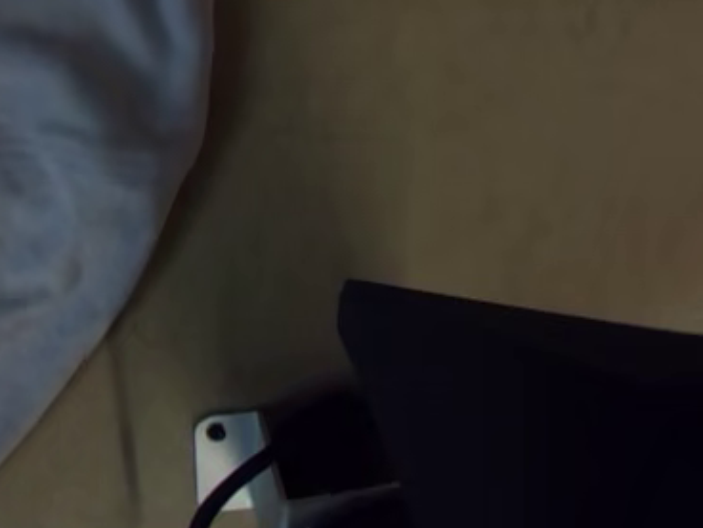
> How far from the camera would you say pixel (85, 146) is?
Options: 0.093 m | 0.189 m | 0.022 m | 0.046 m
0.189 m
> Please report the distance between the lens and pixel (289, 318).
Options: 0.249 m | 0.396 m | 0.156 m | 0.098 m
0.249 m
> In three-dimensional space, how far apart are pixel (545, 92) and pixel (85, 146)?
Options: 0.172 m | 0.291 m | 0.102 m | 0.060 m
0.172 m
> Range to pixel (495, 169)?
Options: 0.172 m | 0.118 m | 0.081 m | 0.251 m
0.251 m
> Please compute the straight-line distance between pixel (495, 169) and pixel (289, 318).
Options: 0.097 m | 0.047 m | 0.023 m
0.097 m
